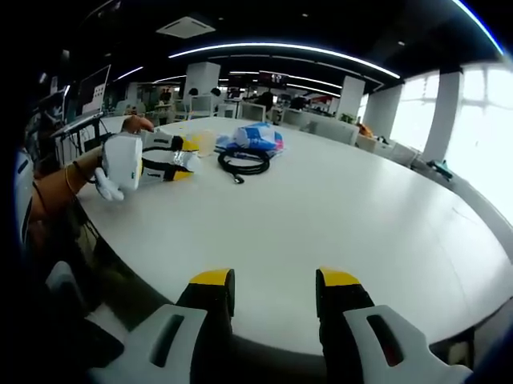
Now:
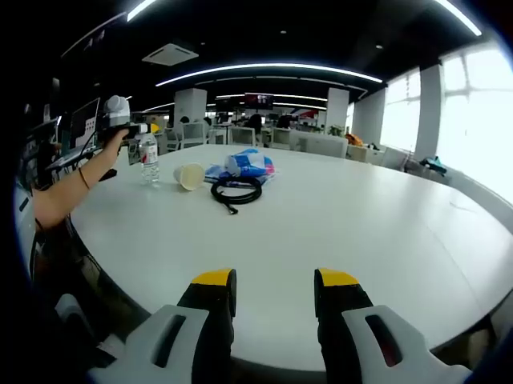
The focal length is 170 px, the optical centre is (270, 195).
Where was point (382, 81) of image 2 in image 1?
[400, 77]
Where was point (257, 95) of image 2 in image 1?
[271, 74]
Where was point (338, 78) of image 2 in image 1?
[356, 67]
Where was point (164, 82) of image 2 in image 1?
[177, 54]
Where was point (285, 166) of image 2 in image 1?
[294, 144]
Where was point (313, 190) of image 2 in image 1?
[320, 170]
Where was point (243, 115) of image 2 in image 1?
[254, 93]
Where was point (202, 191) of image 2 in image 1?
[210, 159]
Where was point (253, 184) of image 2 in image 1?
[261, 157]
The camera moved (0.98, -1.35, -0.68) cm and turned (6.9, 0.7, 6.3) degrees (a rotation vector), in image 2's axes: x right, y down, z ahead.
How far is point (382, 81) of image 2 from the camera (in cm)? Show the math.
In image 1: (400, 77)
Lens distortion: too large to triangulate
Depth ~ 305.4 cm
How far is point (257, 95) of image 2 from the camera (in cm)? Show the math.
In image 1: (271, 74)
Lens distortion: too large to triangulate
Depth ~ 466.7 cm
